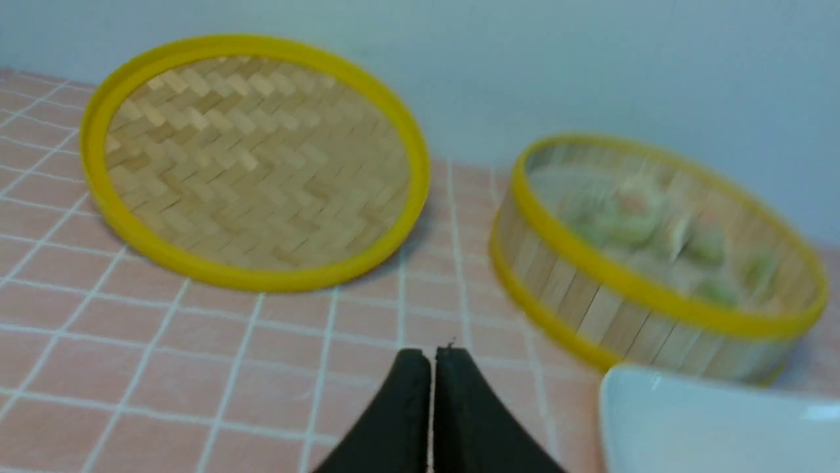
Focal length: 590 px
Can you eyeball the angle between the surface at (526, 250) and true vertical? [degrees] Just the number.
2
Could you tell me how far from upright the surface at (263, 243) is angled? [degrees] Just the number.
85
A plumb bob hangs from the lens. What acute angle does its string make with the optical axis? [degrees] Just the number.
59
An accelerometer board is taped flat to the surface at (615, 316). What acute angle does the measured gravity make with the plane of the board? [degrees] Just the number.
2
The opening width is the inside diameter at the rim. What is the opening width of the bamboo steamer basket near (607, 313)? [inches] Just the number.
9.8
